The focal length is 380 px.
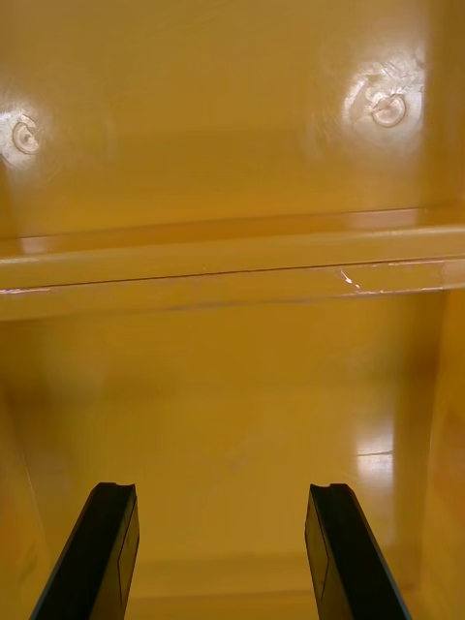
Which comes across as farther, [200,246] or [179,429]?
[179,429]

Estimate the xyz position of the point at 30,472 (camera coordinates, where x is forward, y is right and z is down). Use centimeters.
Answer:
(28.5, -14.6, 12.3)

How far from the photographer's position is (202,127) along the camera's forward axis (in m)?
0.219

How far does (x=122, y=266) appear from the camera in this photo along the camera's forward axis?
0.178 metres

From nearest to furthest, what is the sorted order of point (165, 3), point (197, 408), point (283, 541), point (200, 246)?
1. point (200, 246)
2. point (165, 3)
3. point (197, 408)
4. point (283, 541)

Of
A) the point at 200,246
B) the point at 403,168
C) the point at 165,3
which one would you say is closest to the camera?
the point at 200,246

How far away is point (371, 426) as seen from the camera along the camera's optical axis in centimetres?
27.6

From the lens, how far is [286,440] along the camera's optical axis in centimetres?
27.9

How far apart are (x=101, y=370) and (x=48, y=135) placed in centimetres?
15.0

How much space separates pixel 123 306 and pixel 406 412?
0.703 ft

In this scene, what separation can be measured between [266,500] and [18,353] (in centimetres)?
21.2

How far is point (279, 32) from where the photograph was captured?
0.206 meters

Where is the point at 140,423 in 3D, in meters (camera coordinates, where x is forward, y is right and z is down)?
(0.274, -0.060, 0.082)

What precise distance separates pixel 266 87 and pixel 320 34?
0.039 meters

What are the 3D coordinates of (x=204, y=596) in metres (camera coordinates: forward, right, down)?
(0.320, -0.016, 0.243)

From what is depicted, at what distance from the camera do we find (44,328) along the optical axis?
0.253 meters

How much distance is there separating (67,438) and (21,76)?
234mm

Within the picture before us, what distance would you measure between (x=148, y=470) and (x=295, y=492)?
114mm

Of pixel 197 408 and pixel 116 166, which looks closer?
pixel 116 166

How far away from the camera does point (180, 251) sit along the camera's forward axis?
177 mm

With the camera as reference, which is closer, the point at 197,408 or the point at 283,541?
the point at 197,408

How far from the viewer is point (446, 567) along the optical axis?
10.92 inches

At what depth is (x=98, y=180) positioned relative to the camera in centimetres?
22.7
